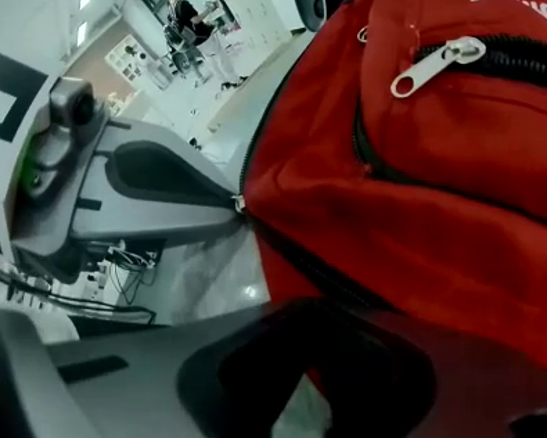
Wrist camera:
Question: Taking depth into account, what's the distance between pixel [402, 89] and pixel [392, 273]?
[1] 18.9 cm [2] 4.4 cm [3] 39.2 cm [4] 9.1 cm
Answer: 4

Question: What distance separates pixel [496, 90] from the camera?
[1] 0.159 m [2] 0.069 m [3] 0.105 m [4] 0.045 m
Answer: 4

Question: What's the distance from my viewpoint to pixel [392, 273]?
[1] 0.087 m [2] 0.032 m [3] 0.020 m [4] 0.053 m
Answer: 1

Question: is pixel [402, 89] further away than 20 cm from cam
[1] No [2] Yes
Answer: 1

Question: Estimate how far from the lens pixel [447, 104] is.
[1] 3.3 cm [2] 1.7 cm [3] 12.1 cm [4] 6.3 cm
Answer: 4

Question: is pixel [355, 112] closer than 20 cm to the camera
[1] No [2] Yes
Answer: 2

